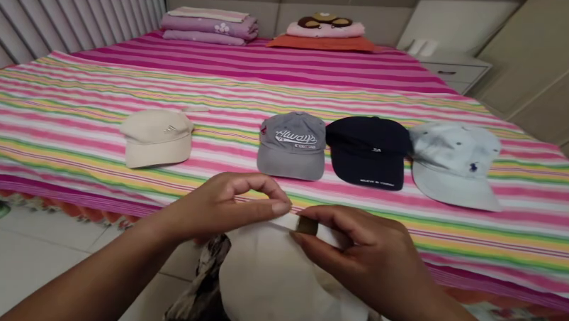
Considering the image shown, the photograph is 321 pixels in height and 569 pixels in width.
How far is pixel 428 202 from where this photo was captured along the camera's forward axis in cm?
54.5

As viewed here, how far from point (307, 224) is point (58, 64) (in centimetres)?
141.6

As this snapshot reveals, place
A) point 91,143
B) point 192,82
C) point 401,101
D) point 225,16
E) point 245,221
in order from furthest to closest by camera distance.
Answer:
point 225,16 → point 401,101 → point 192,82 → point 91,143 → point 245,221

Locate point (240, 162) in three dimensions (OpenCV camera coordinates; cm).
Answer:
(-10.7, 0.6, 53.4)

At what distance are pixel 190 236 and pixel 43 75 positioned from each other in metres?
1.20

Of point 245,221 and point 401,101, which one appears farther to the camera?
point 401,101

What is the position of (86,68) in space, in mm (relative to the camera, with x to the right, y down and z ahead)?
(-929, -568, 818)

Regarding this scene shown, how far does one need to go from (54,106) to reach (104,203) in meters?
0.46

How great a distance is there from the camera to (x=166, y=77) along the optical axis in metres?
0.84

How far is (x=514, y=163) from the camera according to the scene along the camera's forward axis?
0.68 meters

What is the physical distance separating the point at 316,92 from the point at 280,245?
2.718 feet

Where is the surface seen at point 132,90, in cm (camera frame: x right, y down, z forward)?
(-57.0, -34.7, 70.8)

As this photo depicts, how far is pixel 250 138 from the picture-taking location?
1.976 feet

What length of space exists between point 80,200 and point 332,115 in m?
0.87

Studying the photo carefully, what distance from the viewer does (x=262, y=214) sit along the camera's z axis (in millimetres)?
183

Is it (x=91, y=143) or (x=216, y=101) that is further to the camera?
(x=216, y=101)

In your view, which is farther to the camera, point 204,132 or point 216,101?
point 216,101

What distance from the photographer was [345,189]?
1.730 feet

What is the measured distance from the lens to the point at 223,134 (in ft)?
1.99

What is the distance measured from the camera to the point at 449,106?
0.93m

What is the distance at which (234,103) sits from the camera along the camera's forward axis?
0.74 meters

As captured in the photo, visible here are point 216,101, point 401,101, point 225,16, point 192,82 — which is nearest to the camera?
point 216,101

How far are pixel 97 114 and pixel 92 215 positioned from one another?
0.46 metres
